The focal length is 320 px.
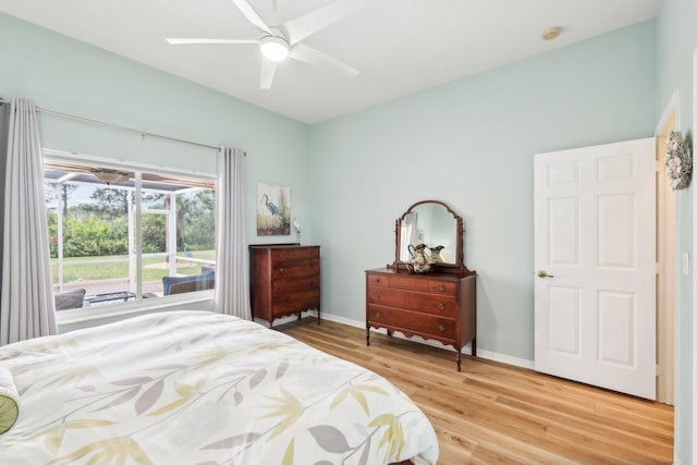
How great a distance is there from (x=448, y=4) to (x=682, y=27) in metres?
1.34

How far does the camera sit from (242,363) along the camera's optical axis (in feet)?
4.62

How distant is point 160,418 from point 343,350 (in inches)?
102

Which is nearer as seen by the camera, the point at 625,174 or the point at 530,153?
the point at 625,174

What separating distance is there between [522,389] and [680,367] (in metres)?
1.16

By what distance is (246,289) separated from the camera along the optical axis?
3871 millimetres

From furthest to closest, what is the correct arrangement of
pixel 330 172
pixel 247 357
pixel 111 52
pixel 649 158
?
1. pixel 330 172
2. pixel 111 52
3. pixel 649 158
4. pixel 247 357

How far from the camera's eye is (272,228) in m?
4.38

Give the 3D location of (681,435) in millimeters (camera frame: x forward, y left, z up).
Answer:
(1662, -1727, -1052)

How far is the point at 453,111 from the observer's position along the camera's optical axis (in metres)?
3.47

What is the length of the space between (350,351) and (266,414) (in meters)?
2.51

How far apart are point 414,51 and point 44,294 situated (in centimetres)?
368

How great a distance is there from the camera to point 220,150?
374cm

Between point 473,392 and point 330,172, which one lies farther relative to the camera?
point 330,172

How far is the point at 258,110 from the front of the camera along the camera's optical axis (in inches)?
165

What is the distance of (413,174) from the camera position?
3.79 m

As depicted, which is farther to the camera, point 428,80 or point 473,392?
point 428,80

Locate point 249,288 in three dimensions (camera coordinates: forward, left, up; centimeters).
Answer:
(407, 125, -71)

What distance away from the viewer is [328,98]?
391cm

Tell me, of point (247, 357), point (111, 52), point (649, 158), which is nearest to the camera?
point (247, 357)

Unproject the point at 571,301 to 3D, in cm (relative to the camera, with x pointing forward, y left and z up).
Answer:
(272, -189, -58)

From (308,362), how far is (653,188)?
9.09ft

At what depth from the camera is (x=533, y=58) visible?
2984 mm
